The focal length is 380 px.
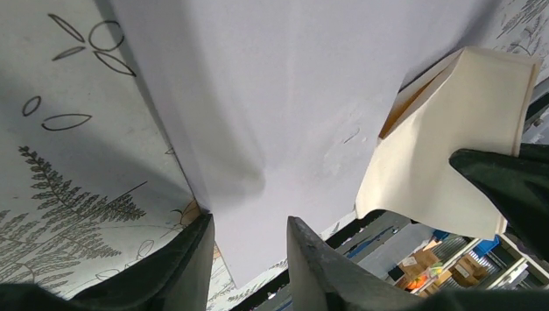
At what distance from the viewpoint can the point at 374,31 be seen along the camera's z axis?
0.425 feet

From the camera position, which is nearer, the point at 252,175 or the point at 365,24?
the point at 365,24

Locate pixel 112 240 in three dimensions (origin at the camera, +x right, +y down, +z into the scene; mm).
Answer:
(-53, 28, 118)

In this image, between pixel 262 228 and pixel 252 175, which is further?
pixel 262 228

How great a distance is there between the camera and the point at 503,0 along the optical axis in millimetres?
182

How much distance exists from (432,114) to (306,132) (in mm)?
91

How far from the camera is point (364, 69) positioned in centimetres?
14.4

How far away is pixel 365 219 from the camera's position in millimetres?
329

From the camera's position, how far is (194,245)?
4.15 inches

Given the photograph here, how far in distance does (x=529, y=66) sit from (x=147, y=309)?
17.9 centimetres

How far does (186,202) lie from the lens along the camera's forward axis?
130 mm

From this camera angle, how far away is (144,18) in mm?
75

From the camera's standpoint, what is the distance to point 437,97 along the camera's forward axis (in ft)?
0.646

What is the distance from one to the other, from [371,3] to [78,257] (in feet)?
0.392

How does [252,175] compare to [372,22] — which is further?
[252,175]

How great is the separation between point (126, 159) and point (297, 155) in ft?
0.255

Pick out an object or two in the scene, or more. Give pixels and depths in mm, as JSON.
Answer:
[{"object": "envelope", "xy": [292, 76], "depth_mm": 118}, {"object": "letter", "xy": [450, 146], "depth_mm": 205}]

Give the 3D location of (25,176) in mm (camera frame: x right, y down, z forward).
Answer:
(-56, 5, 81)
